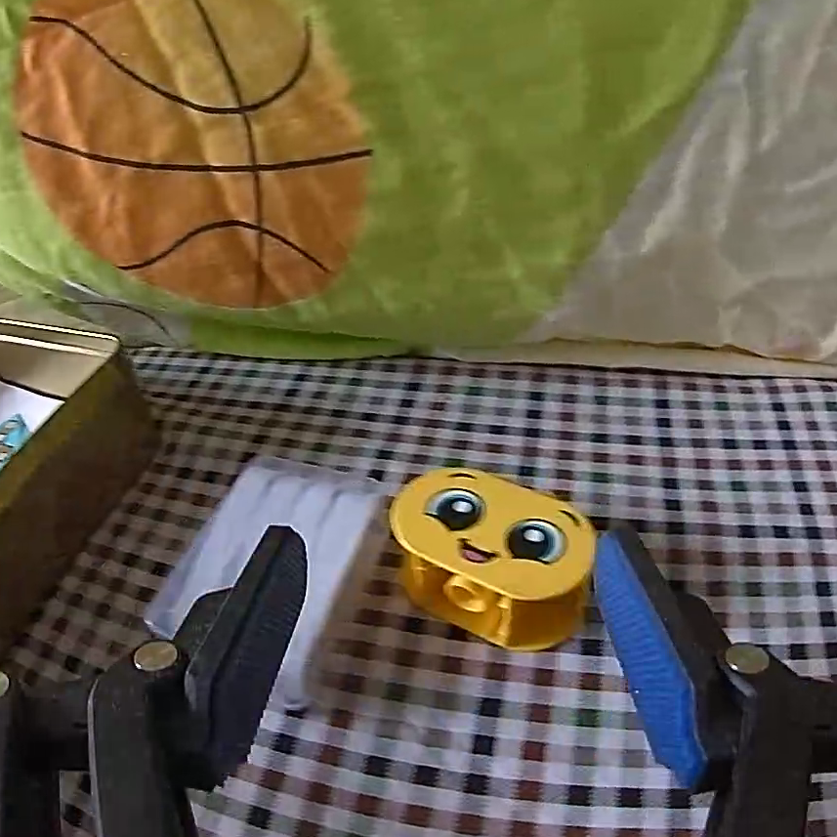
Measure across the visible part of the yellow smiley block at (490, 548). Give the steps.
Physical size ~ 4.7 cm
Edges: (462, 627), (514, 483)
Apparent size = sqrt((514 - 462)**2 + (627 - 483)**2) = 153 px
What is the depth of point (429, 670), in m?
0.162
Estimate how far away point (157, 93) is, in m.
0.183
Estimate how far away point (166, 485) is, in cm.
22.6
